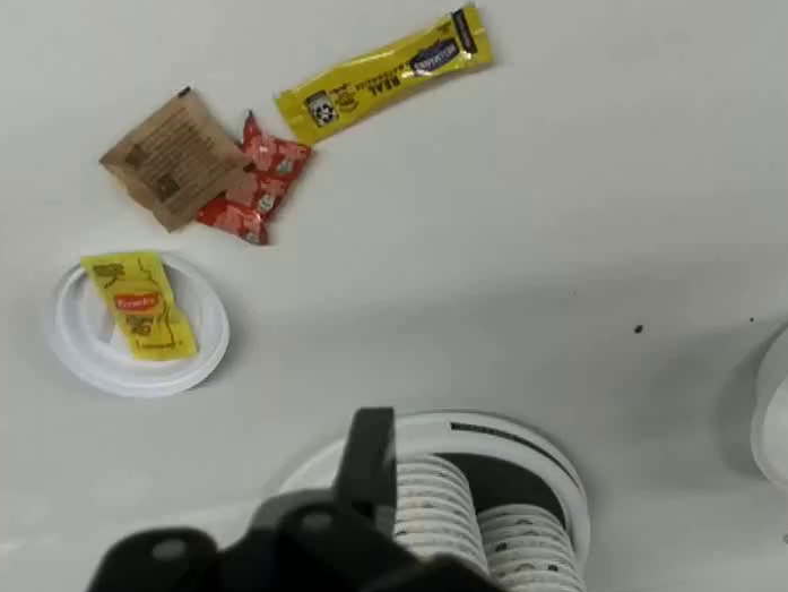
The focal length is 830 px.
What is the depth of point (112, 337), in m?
0.467
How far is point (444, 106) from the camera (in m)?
0.429
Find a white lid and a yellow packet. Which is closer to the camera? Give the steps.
White lid: at (76, 335), depth ≈ 45.9 cm
Yellow packet: at (386, 74), depth ≈ 40.4 cm
Comparison: 40.4 < 45.9
Closer to the camera: yellow packet
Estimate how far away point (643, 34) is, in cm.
42.4
